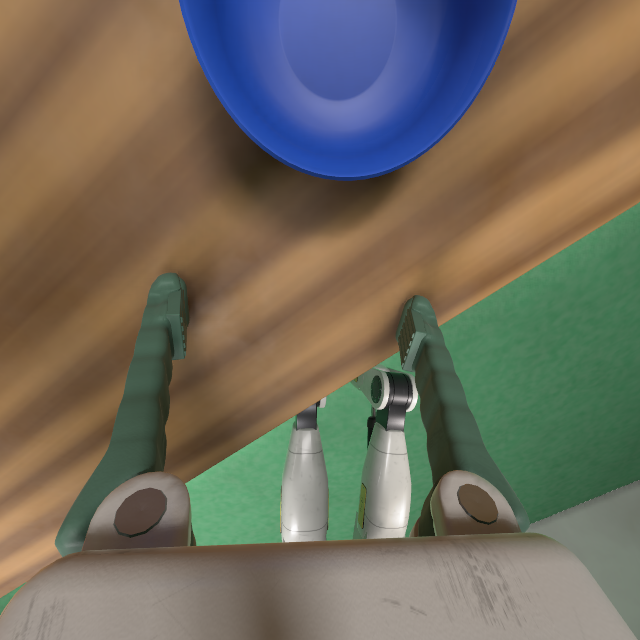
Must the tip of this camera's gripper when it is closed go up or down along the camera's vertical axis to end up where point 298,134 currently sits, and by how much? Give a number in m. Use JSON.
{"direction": "up", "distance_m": 0.069}

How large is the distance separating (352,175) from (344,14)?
61mm

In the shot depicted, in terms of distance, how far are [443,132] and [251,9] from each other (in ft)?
0.265

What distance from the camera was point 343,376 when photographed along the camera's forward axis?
0.207 metres

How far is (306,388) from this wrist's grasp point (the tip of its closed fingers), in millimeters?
65

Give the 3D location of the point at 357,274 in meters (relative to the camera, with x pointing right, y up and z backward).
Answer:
(0.022, 0.026, -0.169)

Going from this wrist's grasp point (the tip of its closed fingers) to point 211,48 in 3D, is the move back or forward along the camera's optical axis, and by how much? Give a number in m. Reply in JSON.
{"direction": "back", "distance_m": 0.084}

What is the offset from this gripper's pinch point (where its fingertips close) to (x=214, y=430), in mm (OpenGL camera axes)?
(-68, -91, -46)

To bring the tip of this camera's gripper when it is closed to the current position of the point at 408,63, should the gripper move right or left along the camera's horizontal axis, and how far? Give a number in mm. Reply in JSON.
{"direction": "right", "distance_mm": 47}

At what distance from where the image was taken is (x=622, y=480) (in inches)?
80.74

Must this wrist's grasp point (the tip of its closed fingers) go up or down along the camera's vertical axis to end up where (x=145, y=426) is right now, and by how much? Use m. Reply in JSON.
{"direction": "down", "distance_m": 0.036}

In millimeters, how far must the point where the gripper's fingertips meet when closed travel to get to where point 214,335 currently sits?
56

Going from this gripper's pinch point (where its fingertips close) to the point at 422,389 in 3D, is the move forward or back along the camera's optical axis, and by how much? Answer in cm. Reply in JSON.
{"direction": "back", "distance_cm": 4.4}

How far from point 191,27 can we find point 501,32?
95mm

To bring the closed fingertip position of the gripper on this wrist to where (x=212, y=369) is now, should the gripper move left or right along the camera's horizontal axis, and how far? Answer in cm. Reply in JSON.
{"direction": "left", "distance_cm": 5.9}

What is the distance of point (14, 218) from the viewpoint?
138 millimetres

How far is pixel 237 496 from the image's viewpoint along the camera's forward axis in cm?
170.1

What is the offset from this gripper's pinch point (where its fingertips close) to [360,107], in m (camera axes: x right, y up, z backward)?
(0.029, 0.082, 0.054)

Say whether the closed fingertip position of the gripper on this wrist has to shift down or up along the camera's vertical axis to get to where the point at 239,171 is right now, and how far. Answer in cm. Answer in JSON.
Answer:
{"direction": "up", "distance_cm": 6.3}

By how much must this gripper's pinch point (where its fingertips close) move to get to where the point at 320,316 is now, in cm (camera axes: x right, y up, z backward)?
(1.3, -0.5, -0.5)
